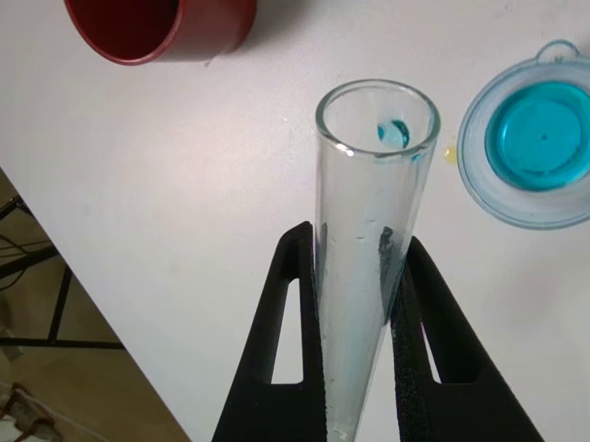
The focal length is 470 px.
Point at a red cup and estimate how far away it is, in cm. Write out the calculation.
Position in the image: (139, 31)
Endpoints: (79, 32), (248, 32)
Apparent size = 248 - 79 = 169 px
Real size ≈ 10.2 cm
Distance = focal length · real size / apparent size = 470 · 10.2 / 169 = 28.4 cm
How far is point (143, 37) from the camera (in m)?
0.29
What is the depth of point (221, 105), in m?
0.34
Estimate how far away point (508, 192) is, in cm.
28.0
